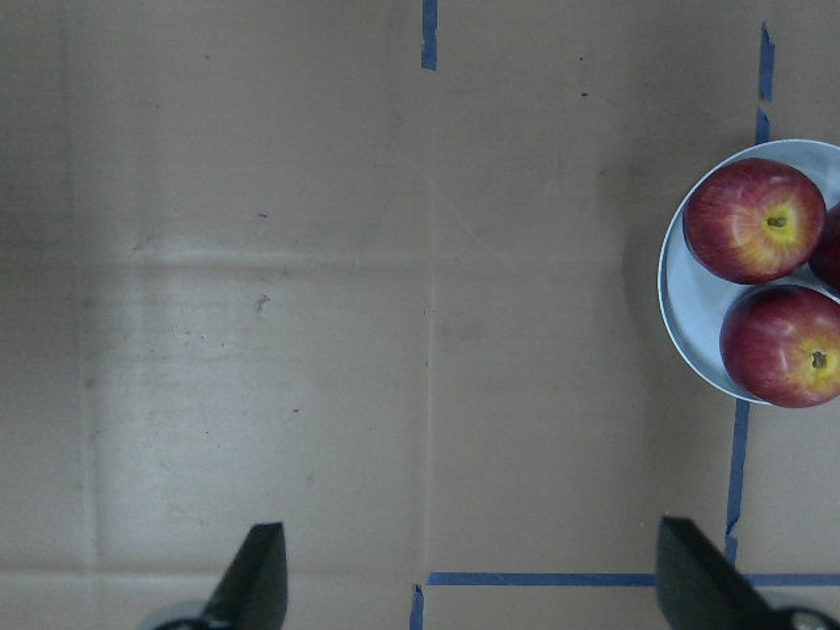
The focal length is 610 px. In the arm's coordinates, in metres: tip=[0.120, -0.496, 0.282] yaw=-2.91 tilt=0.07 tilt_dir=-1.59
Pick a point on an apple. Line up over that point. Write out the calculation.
Apple: pixel (754, 217)
Where the gripper would land: (434, 377)
Gap right in the picture ≈ 0.189 m
Gap up in the picture ≈ 0.102 m
Picture right, in the arm's axes = (cos(yaw), sin(yaw)) = (cos(-2.91), sin(-2.91)) = (-0.973, -0.230)
Picture up, in the arm's axes = (-sin(yaw), cos(yaw)) = (0.230, -0.973)
Move = gap right · picture right + gap up · picture up = 0.189 · (-0.973, -0.230) + 0.102 · (0.230, -0.973) = (-0.160, -0.143) m
Goal = tip + move = (0.120, -0.496) + (-0.160, -0.143) = (-0.040, -0.639) m
Distance to move = √((-0.160)² + (-0.143)²) = 0.215 m
Lined up before the move (within 0.02 m)? 0.215 ≥ 0.02, so no
